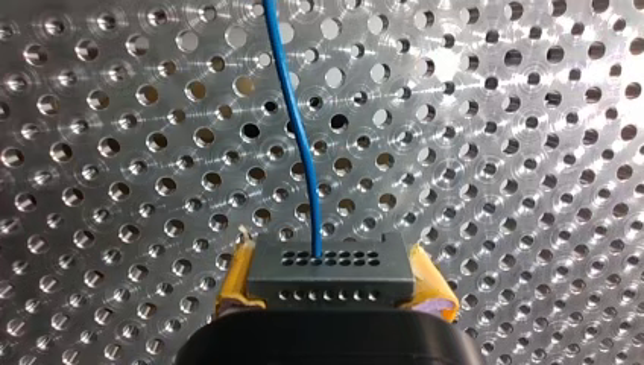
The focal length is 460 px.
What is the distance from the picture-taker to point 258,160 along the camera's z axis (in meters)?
0.206

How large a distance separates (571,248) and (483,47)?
11.4 centimetres

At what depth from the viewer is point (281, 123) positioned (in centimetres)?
20.3

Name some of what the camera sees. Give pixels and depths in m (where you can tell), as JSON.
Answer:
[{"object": "grey connector", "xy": [331, 265]}, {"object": "blue cable", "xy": [303, 143]}, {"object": "perforated table", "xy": [114, 114], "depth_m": 0.194}]

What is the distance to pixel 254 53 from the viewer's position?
0.193m

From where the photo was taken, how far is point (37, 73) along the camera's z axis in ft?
0.611

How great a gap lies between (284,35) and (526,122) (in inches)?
4.73

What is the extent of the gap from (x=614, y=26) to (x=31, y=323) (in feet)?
0.990

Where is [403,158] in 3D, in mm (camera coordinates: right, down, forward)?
(37, -17, 214)

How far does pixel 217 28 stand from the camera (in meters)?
0.189

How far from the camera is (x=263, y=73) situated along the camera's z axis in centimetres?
19.6

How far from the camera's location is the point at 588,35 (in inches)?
8.13

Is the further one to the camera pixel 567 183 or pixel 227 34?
pixel 567 183

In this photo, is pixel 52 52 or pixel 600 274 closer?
pixel 52 52

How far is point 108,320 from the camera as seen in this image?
0.727 feet

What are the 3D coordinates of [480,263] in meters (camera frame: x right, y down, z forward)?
(0.080, 0.035, 0.233)

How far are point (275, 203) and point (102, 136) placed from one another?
0.260 feet

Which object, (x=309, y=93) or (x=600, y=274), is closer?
(x=309, y=93)
